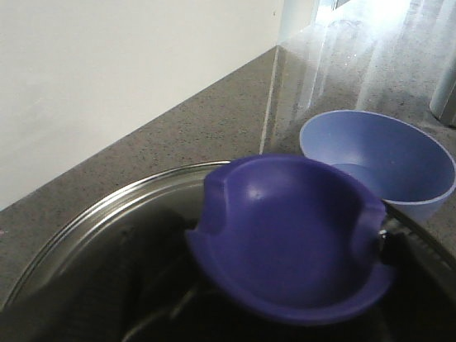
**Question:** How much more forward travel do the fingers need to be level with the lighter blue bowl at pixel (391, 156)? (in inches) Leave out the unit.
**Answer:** 12.3

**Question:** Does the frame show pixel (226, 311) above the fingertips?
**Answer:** no

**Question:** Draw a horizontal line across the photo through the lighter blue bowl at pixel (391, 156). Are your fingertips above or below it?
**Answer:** below

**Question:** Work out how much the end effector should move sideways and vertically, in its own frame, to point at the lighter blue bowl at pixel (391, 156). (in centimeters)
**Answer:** right: 14.4, down: 9.9

